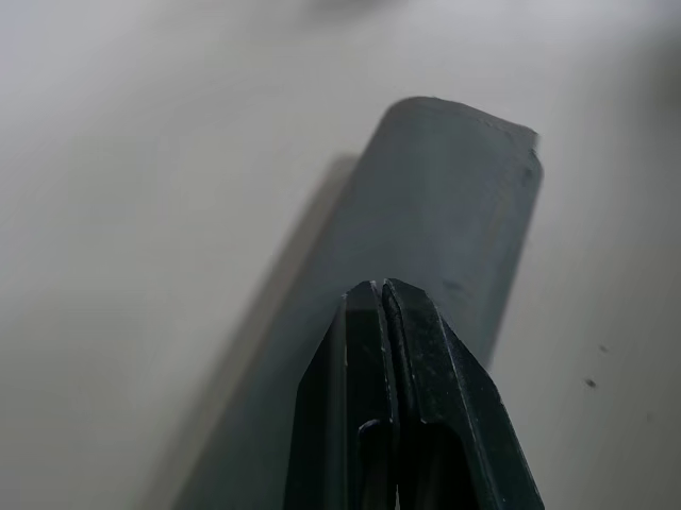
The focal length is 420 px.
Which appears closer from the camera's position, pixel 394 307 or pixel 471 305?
pixel 394 307

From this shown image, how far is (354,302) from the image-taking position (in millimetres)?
78

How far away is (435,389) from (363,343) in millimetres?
13

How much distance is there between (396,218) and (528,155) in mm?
52

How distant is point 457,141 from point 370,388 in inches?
3.92

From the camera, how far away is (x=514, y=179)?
13.5cm

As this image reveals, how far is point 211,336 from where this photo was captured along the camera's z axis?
13.4 centimetres

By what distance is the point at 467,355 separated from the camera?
2.67 inches

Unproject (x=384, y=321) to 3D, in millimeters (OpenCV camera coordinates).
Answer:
(8, 12, 74)

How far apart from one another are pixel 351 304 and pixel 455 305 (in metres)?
0.045

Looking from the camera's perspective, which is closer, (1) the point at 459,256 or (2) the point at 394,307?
(2) the point at 394,307

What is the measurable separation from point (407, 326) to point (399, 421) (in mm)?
16

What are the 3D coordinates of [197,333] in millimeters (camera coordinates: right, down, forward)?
(-46, 25, 134)

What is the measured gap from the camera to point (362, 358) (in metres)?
0.065

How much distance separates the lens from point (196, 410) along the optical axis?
0.122m

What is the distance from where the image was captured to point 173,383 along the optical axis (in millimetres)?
126

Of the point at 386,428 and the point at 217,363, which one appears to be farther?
the point at 217,363

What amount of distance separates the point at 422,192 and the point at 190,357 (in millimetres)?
88

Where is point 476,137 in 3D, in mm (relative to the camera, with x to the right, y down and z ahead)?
(44, -39, 138)

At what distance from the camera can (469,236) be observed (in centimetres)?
12.1

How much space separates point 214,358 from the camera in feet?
0.427
